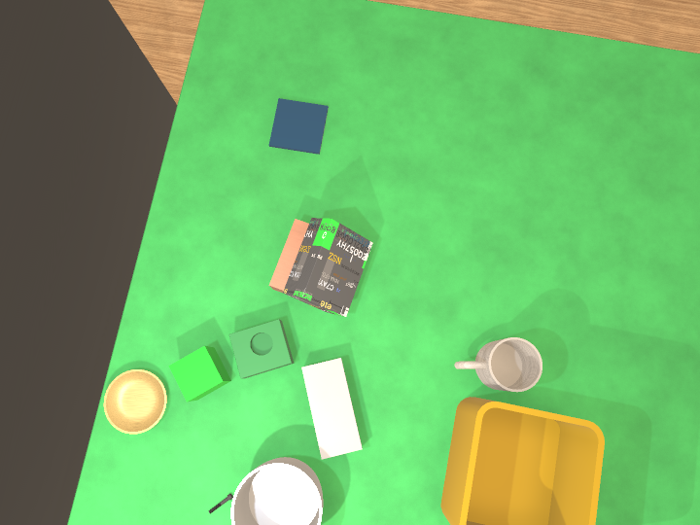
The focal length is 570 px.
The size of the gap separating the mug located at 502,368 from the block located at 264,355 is 9 inches.
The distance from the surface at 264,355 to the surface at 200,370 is 3 inches.
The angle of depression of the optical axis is 79°.
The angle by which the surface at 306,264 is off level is 48°.
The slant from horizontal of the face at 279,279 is 0°.
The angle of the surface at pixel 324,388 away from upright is 90°.
